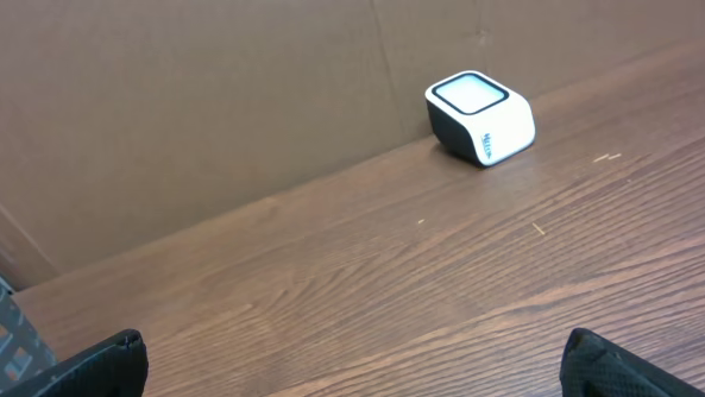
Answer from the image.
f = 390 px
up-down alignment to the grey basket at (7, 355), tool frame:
5.4 inches down.
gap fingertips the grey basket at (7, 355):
12.0 inches.
